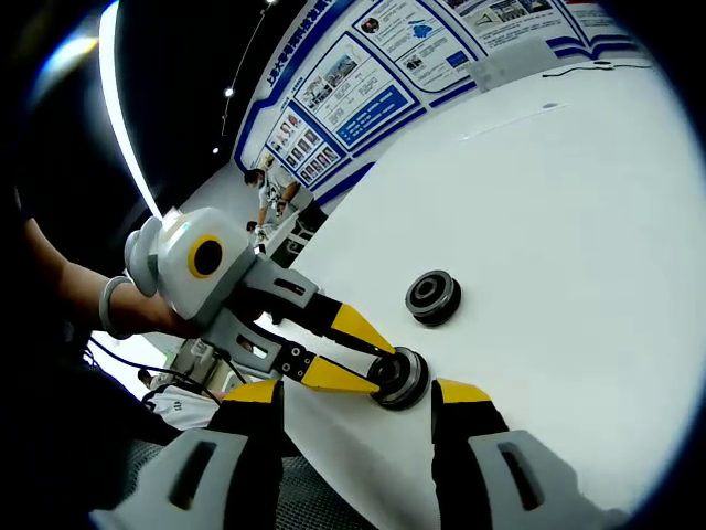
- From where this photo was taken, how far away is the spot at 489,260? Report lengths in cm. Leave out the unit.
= 17.2
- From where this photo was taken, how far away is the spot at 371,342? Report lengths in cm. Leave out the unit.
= 14.8
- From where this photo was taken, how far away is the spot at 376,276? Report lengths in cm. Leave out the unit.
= 28.2
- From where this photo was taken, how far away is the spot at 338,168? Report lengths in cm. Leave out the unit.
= 294.9
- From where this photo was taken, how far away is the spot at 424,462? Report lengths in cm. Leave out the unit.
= 9.8
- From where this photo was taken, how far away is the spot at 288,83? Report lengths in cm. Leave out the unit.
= 205.2
